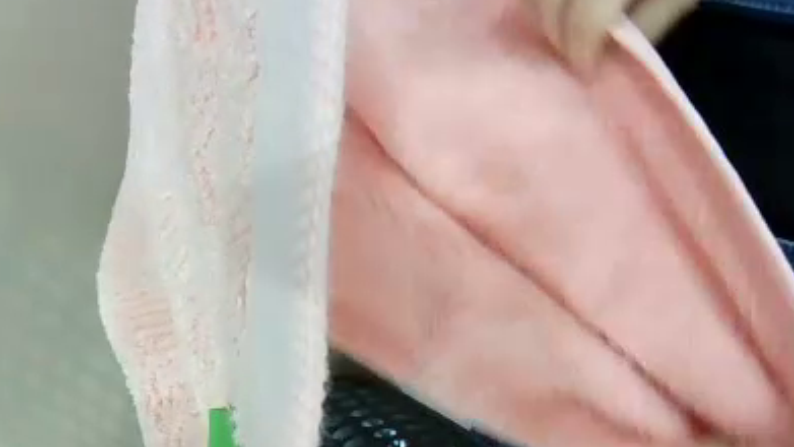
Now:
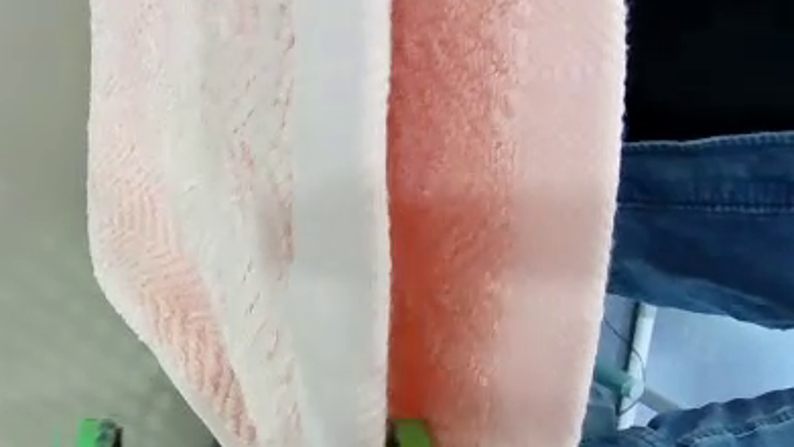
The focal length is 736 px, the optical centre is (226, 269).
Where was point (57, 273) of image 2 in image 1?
[67, 277]
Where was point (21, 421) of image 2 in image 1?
[26, 426]
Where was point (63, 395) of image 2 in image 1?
[70, 401]
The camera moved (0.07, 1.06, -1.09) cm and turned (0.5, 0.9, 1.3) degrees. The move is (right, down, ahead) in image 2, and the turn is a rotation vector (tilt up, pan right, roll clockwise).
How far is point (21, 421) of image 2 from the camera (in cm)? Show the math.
Same point in image 1: (26, 426)
Lens distortion: too large to triangulate
Depth by eye ≈ 53.5 cm
